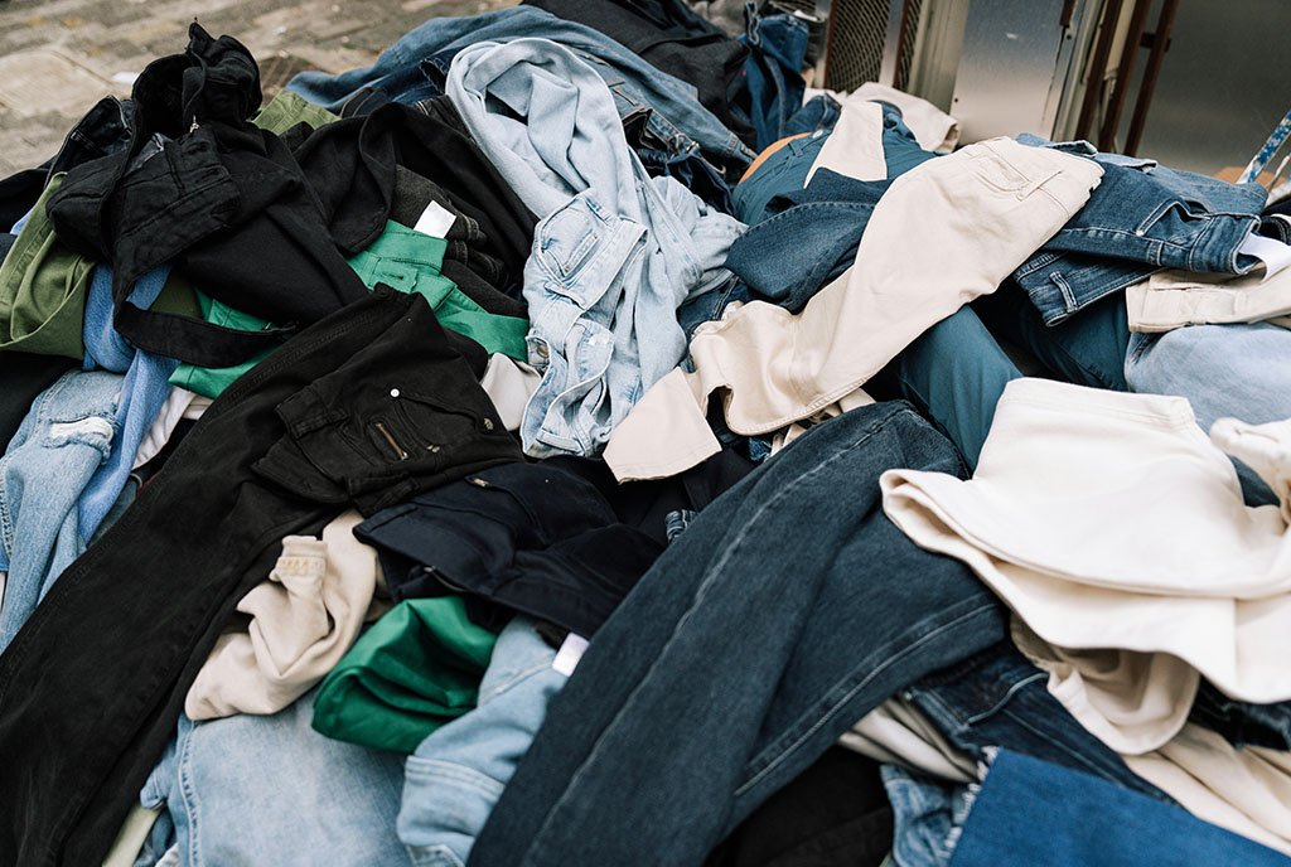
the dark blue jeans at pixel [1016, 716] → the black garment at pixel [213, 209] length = 1.1 meters.
